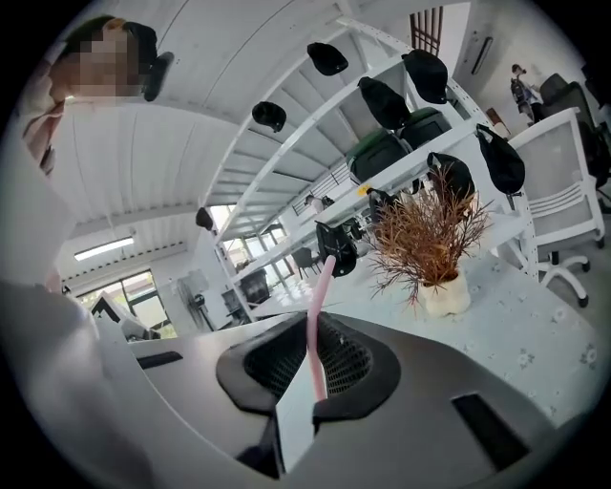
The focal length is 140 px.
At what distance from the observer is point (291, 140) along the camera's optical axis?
636mm

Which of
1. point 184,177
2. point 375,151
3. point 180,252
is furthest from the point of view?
point 180,252

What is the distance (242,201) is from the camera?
0.920 meters

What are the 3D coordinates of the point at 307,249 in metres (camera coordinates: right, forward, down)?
(-0.054, 2.693, 0.125)

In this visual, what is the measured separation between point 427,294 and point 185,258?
4849 millimetres

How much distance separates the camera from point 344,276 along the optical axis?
0.918 metres

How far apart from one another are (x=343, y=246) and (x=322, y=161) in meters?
0.766

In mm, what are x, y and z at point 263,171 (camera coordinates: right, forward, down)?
(-277, 764, -416)

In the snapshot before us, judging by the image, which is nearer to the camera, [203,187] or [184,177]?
[184,177]

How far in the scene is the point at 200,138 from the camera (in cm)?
140.1

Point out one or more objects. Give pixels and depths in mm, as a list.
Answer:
- plant [430, 249]: 172 mm
- straw [312, 329]: 97 mm

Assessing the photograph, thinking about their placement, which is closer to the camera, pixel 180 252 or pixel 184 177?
pixel 184 177

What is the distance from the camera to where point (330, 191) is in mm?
5510

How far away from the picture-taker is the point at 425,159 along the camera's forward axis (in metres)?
0.390

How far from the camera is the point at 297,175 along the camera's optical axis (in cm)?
101.6

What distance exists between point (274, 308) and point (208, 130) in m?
2.277

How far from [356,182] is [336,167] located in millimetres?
554

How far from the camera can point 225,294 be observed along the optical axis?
11.640ft
